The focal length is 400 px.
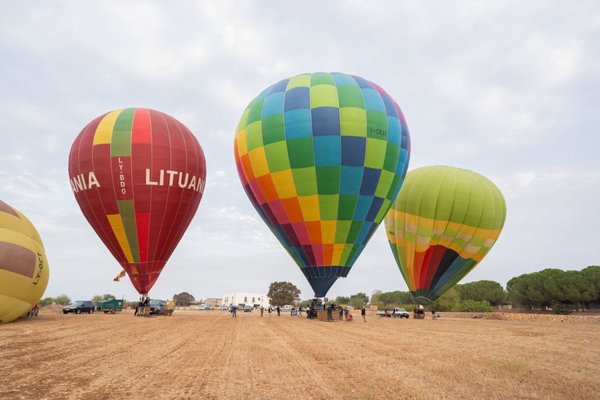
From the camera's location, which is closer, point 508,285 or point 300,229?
point 300,229

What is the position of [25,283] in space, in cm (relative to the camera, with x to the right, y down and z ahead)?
(-1148, 348, 1664)

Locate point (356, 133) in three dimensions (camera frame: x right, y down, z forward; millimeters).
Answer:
(3041, -3544, 21375)

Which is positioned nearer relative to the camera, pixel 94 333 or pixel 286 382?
pixel 286 382

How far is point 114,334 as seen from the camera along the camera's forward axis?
14.3m

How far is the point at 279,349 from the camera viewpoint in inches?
437

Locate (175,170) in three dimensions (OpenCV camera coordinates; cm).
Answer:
(-793, -186, 2533)

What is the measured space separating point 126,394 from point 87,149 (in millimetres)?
21953

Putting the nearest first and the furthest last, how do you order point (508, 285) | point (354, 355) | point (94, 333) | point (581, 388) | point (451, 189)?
point (581, 388), point (354, 355), point (94, 333), point (451, 189), point (508, 285)

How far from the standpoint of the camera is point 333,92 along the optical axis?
22.1 meters

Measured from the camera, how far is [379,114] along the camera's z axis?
2219 cm

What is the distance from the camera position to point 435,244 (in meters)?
30.6

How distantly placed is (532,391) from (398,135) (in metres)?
17.7

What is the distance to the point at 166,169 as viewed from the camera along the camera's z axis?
24922 millimetres

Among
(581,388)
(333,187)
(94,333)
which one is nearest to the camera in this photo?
(581,388)

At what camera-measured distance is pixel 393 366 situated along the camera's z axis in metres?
8.51

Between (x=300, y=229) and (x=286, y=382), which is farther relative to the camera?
(x=300, y=229)

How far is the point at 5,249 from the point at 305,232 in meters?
13.5

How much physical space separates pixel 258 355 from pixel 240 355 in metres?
0.45

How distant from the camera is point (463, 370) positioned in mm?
8203

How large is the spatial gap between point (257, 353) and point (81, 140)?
21.0 metres

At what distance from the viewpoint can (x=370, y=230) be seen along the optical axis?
22797mm

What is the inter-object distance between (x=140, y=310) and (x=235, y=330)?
15.0 metres
